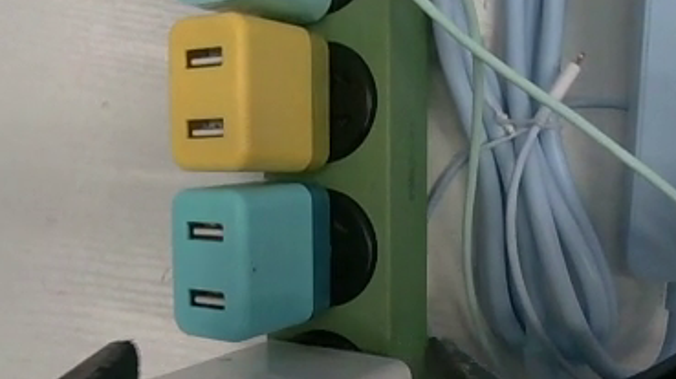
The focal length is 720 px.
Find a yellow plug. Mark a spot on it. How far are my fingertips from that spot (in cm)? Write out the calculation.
Where the fingertips would meet: at (283, 349), depth ≈ 14.8 cm
Yellow plug: at (248, 77), depth ≈ 17.4 cm
Forward = object depth - fingertip depth = 17.4 - 14.8 = 2.6 cm
Right of the fingertips ≈ -1.0 cm
Down from the fingertips ≈ -6.2 cm
Distance = √(forward² + right² + down²) = √(2.6² + (-1.0)² + (-6.2)²) = 6.8 cm
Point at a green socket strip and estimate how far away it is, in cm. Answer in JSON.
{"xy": [378, 24], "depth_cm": 19.3}
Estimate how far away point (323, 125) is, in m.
0.19
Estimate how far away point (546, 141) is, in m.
0.24
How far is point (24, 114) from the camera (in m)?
0.26
